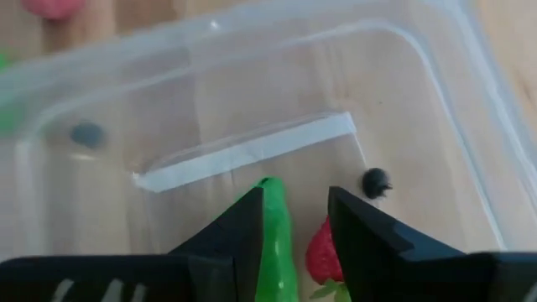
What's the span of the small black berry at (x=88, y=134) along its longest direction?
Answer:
2.0 centimetres
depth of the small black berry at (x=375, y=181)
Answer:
14.1 centimetres
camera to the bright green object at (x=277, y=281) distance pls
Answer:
12.1 centimetres
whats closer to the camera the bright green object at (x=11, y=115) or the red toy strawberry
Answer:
The red toy strawberry
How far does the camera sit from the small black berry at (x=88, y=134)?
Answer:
15.3 centimetres
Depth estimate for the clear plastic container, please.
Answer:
15.3 centimetres
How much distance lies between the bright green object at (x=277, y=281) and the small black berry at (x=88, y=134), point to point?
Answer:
13.0 centimetres
